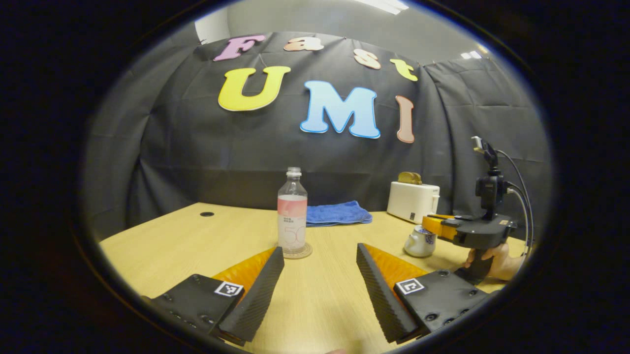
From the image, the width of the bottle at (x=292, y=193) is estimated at 5.9 cm.
